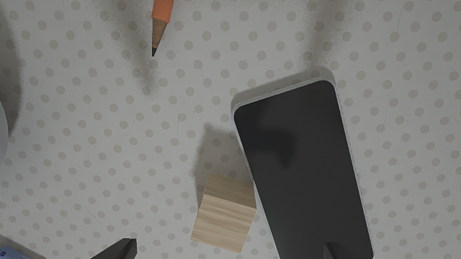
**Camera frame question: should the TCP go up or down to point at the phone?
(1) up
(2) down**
(1) up

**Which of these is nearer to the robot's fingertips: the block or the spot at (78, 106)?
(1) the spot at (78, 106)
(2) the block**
(2) the block

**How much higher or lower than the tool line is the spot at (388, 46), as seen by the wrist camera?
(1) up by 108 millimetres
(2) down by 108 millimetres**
(1) up by 108 millimetres

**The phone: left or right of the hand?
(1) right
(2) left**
(1) right

